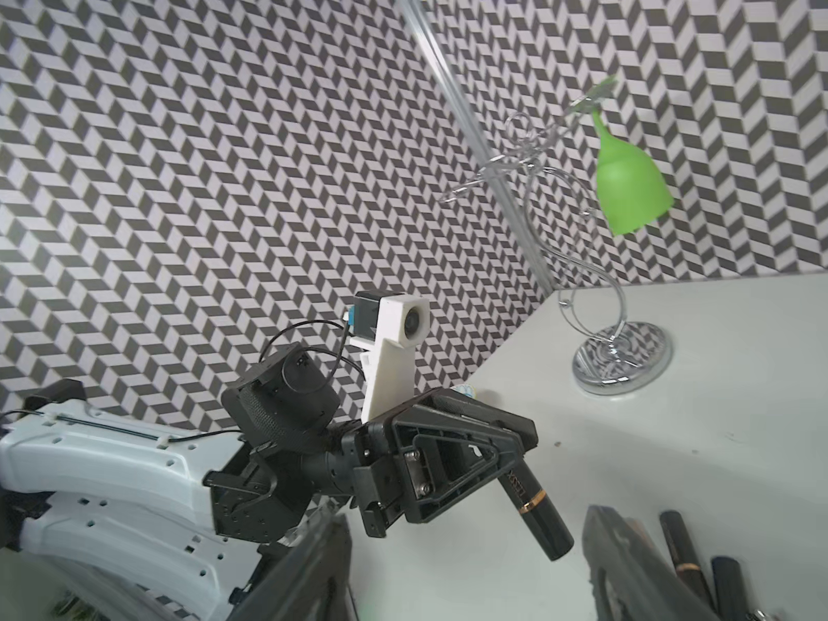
Is 18 cm more than the distance from the fingertips to the black tube at x=530, y=499?
[A] No
[B] Yes
Answer: B
